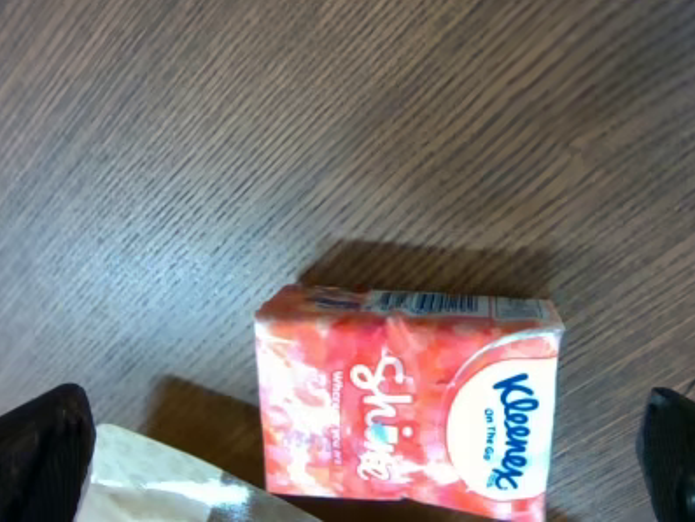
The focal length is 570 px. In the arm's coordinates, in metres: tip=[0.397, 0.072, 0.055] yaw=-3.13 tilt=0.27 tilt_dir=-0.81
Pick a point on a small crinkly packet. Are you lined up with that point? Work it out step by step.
Small crinkly packet: pixel (408, 375)
Where the gripper would land: (399, 312)
Gap right in the image: about 0.003 m
Gap up in the image: about -0.013 m
Image right, in the arm's axes = (cos(yaw), sin(yaw)) = (cos(-3.13), sin(-3.13)) = (-1.000, -0.012)
Image up, in the arm's axes = (-sin(yaw), cos(yaw)) = (0.012, -1.000)
Move = gap right * image right + gap up * image up = 0.003 * (-1.000, -0.012) + (-0.013) * (0.012, -1.000) = (-0.003, 0.013) m
Goal = tip + move = (0.397, 0.072) + (-0.003, 0.013) = (0.394, 0.085) m
Distance to move = sqrt((-0.003)^2 + 0.013^2) = 0.013 m
Lined up (within 0.02 m)? 0.013 < 0.02, so yes
